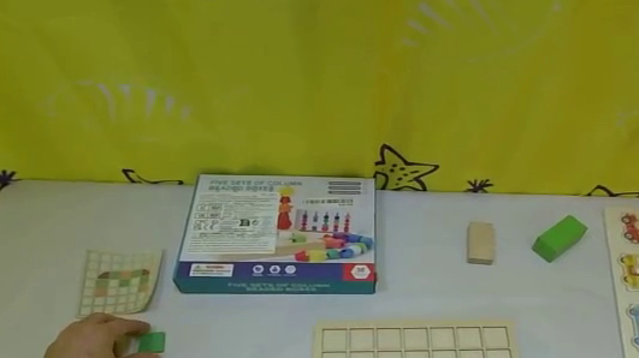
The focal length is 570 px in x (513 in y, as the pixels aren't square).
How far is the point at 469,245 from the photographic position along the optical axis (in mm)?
672

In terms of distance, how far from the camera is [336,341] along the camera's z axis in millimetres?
598

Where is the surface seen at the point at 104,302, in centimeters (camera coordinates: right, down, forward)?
(-23.6, 15.4, 64.8)

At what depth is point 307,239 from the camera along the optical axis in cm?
66.2

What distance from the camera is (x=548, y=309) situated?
1.979 feet

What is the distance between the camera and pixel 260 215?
68.9 cm

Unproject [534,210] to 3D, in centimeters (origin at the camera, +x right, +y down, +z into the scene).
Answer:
(27.8, 4.3, 71.1)

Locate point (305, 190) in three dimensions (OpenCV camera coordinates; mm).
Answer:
(-16, 17, 712)

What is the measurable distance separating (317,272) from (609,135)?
36.8cm

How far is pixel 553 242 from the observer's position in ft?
2.147

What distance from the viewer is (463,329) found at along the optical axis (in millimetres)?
597

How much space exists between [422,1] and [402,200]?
30.1 cm

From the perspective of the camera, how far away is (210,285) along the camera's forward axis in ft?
2.084

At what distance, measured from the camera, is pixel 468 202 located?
2.371 ft
